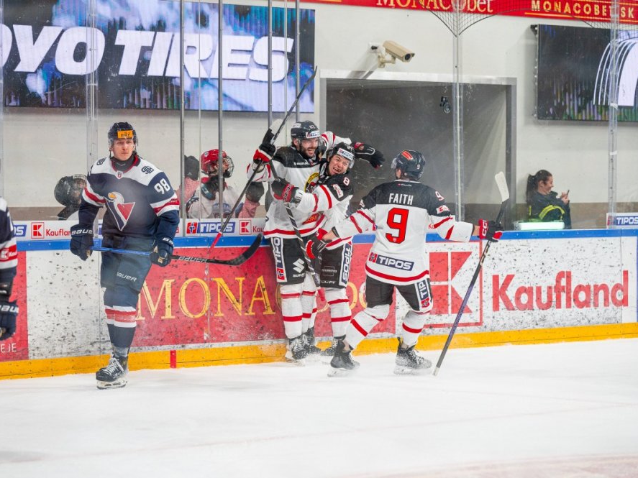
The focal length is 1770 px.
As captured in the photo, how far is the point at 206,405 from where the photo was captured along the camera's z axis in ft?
27.3

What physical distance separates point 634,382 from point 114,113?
359cm

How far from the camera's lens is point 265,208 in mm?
11155

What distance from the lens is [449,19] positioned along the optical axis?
12950mm

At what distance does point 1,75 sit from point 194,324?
1.83 meters

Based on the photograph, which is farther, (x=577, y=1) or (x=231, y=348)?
(x=577, y=1)

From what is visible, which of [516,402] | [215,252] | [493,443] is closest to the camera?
[493,443]

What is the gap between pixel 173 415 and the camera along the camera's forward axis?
7.94m

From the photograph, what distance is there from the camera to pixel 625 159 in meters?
12.9

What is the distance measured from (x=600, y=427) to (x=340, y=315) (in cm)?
314

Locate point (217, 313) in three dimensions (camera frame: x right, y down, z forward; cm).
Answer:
(-60, 44, 1053)

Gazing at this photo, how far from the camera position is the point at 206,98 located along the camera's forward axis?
1109 centimetres

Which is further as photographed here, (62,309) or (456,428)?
(62,309)

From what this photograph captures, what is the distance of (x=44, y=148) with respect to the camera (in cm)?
1038

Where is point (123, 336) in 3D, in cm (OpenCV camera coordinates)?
(-101, 50, 918)

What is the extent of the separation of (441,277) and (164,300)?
211 cm

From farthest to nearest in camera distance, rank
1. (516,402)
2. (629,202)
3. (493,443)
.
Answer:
(629,202) → (516,402) → (493,443)

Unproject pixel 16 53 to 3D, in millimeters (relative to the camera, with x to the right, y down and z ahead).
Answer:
(-1764, -1081, 10313)

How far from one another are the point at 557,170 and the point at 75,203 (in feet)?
15.7

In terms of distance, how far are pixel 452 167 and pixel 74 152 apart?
9.83 ft

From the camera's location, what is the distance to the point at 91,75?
10.6 m

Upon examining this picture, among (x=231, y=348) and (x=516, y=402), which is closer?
(x=516, y=402)

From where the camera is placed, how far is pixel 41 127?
10274 mm
